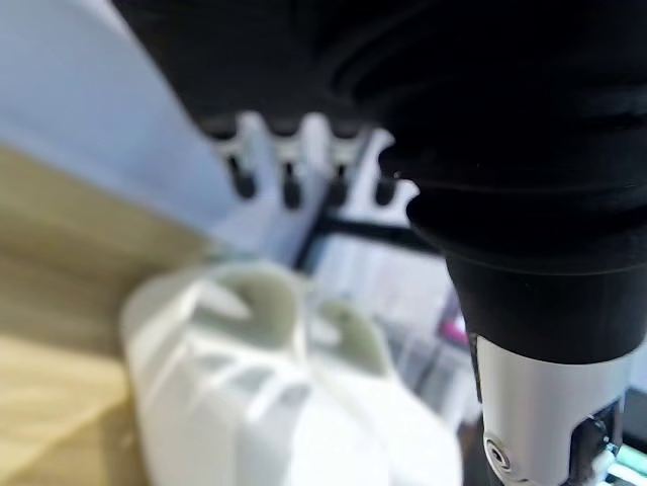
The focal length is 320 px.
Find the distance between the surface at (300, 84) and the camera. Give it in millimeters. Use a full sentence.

The surface at (300, 84) has a depth from the camera of 77mm.

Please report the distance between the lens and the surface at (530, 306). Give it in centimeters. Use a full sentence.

The z-distance from the camera to the surface at (530, 306) is 7.7cm.

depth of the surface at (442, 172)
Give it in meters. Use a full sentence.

In this image, the depth of the surface at (442, 172) is roughly 0.062m.

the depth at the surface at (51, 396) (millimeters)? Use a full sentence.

From where the picture was taken, the surface at (51, 396) is about 139mm away.

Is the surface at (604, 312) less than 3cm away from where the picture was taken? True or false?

False.

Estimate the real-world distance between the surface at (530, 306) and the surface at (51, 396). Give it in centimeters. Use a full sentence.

Measured point to point, the surface at (530, 306) and the surface at (51, 396) are 18.9cm apart.

